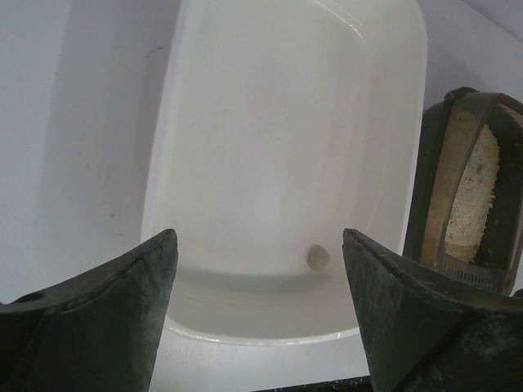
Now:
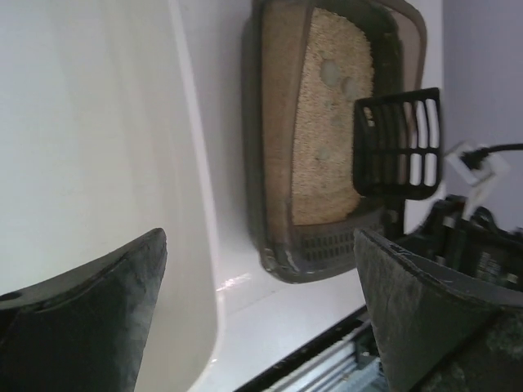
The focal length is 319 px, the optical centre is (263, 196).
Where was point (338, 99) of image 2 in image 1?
[474, 177]
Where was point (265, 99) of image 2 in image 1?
[444, 154]
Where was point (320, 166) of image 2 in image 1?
[452, 219]
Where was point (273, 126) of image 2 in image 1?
[445, 172]
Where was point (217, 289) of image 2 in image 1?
hidden
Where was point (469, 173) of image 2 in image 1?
out of view
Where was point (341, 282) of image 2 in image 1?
hidden
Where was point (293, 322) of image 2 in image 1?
hidden
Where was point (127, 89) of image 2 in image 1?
[360, 125]
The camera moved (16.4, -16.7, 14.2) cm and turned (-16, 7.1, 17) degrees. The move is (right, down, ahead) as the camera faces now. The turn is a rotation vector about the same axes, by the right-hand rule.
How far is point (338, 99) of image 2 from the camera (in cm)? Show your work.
In image 1: (474, 177)
Lens distortion: small
Without the rotation = (474, 177) rotated by (16, -7.1, -17) degrees = (408, 32)
Parallax in x = 408 - 338 = 70 px
Pixels from centre = 408 - 263 = 145 px
Depth = (focal length * move right - pixels from centre * move ahead) / parallax = (319 * 16.4 - 145 * 14.2) / 70 = (5231.6 - 2059) / 70 = 3172.6 / 70 = 45.3 cm
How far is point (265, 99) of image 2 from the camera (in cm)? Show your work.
In image 1: (444, 154)
Lens distortion: small
Without the rotation = (444, 154) rotated by (16, -7.1, -17) degrees = (376, 15)
Parallax in x = 376 - 265 = 111 px
Pixels from centre = 376 - 263 = 113 px
Depth = (focal length * move right - pixels from centre * move ahead) / parallax = (319 * 16.4 - 113 * 14.2) / 111 = (5231.6 - 1604.6) / 111 = 3627 / 111 = 32.7 cm
